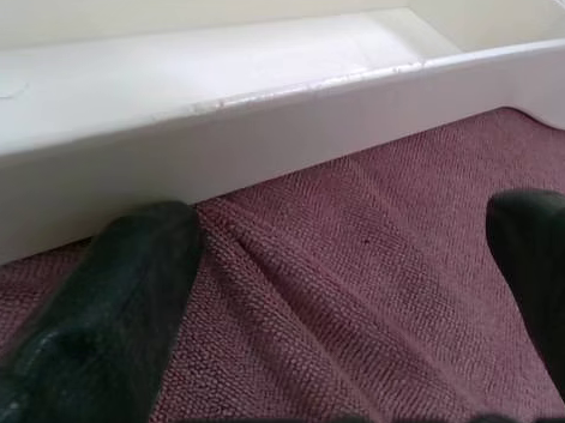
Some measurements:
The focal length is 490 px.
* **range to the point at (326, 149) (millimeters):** 126
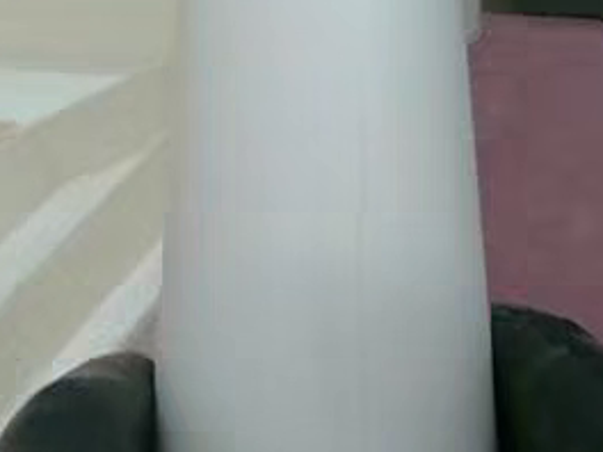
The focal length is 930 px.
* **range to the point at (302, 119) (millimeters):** 86
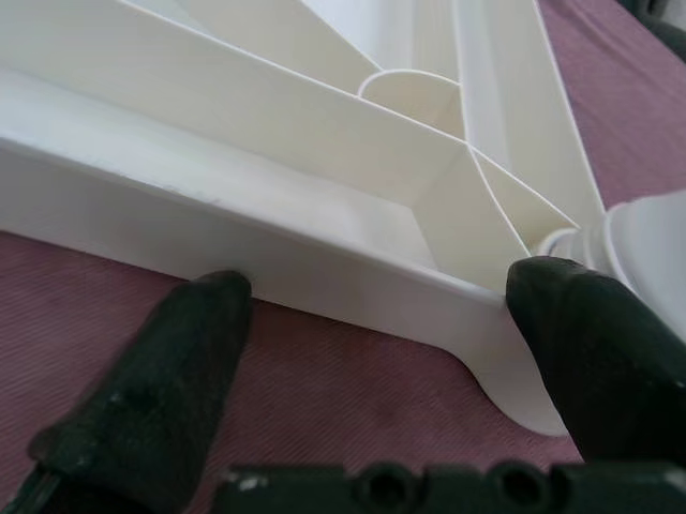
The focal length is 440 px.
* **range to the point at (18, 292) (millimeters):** 93
